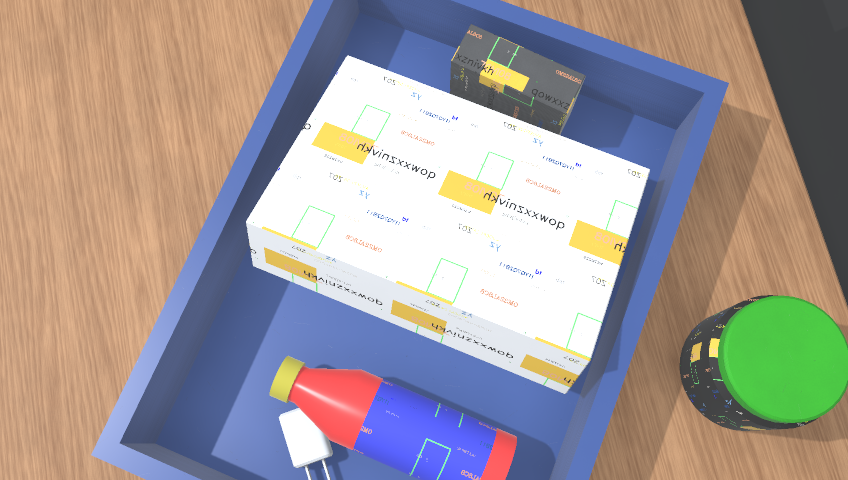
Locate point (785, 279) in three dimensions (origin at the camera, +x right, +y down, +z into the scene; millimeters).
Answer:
(274, 30, 638)

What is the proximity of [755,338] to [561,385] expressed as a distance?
126 millimetres

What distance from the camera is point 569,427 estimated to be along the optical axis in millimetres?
604

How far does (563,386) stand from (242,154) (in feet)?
0.89

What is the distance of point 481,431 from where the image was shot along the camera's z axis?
1.856 feet

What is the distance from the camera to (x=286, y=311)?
2.079ft

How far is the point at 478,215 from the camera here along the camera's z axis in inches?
22.15

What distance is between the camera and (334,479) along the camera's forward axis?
1.983 feet

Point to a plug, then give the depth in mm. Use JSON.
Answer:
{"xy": [305, 440], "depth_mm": 591}

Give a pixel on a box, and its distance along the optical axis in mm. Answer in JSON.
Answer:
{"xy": [451, 222], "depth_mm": 558}

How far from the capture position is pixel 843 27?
111.8 cm

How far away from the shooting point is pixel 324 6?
614mm

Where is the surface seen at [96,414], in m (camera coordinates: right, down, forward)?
(-0.241, 0.129, 0.620)

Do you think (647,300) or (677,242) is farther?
(677,242)

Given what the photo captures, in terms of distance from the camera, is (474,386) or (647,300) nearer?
(647,300)

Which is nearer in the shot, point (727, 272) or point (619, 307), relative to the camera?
point (619, 307)

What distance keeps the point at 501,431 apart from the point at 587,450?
0.07 m

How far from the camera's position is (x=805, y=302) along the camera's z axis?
538 millimetres

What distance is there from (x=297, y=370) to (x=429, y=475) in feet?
0.37
